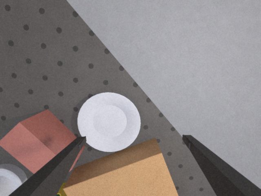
how far till the fingertips are even with the plate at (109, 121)
[inches] Tell me briefly. Answer: About 6.8 in, forward only.
My fingers vs the block at (38, 140): how far apart, left to right, in inches? Tell me briefly. Answer: Roughly 6.5 in left for the block at (38, 140).
If you want to line up with the plate, is it a left or a right move? Tell me briefly. Answer: Left, that's it.
How deep is the block at (38, 140) relative to the fingertips, in the gripper's pointing direction, in inches? Tell me briefly. Answer: 3.7 in forward.
In the robot's wrist image, does the tool tip move up or down to aim at the block at (38, 140)? Tell me briefly. Answer: The gripper should go down.
